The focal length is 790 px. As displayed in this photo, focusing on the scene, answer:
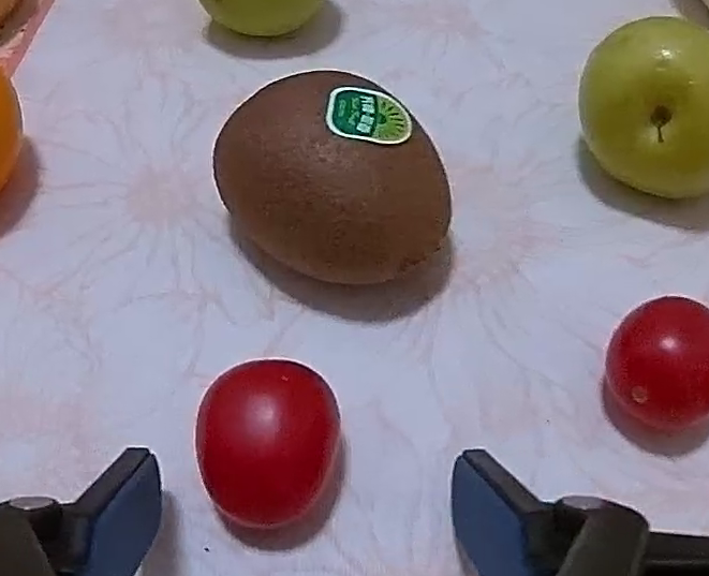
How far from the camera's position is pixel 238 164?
19.3cm

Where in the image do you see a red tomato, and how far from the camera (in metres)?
(269, 443), 0.154 metres

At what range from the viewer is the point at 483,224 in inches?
8.79

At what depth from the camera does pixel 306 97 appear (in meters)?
0.19

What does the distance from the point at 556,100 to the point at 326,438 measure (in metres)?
0.16

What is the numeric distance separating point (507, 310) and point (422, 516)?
0.06 meters

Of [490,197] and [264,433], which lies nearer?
[264,433]

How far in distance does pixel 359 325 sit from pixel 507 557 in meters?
0.10

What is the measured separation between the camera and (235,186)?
19.5 cm

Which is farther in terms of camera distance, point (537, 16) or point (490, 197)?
point (537, 16)

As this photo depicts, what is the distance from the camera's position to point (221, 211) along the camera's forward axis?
0.22 m

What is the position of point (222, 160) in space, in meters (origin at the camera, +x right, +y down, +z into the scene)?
(-0.033, -0.032, 0.199)

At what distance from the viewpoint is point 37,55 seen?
0.27 m

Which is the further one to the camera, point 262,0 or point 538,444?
point 262,0

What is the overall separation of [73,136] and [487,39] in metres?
0.15

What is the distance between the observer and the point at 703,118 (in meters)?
0.20

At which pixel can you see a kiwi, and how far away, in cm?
(334, 191), 18.4 cm

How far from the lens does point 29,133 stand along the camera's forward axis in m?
0.24

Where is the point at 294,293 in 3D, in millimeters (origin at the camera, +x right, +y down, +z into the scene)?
(-15, 1, 207)
